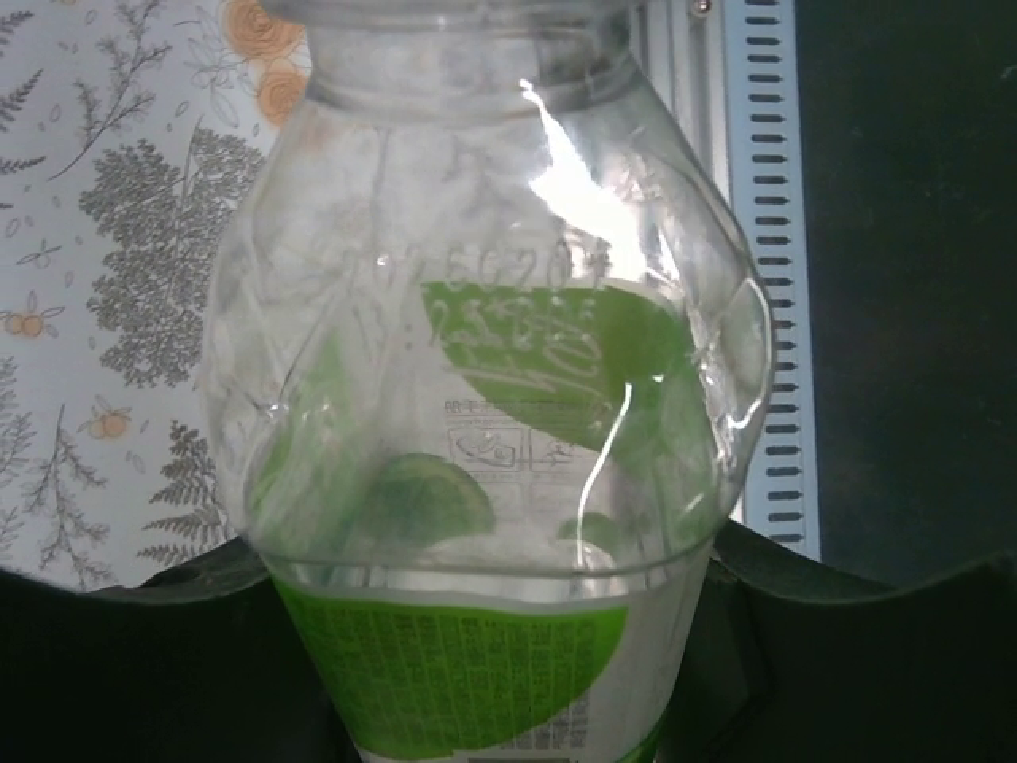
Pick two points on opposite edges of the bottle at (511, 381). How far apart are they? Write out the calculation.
Physical size ≈ 28.6 cm
Edges: (201, 381), (769, 381)
Apparent size = 769 - 201 = 568 px
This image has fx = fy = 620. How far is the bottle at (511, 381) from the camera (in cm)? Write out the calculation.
Distance from the camera = focal length × physical size / apparent size = 620 × 28.6 / 568 = 31.2 cm
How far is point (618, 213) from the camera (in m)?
0.33
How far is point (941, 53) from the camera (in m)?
0.34
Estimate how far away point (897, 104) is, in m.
0.34
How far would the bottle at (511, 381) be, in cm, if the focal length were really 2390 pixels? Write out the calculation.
Distance from the camera = focal length × physical size / apparent size = 2390 × 28.6 / 568 = 120.3 cm
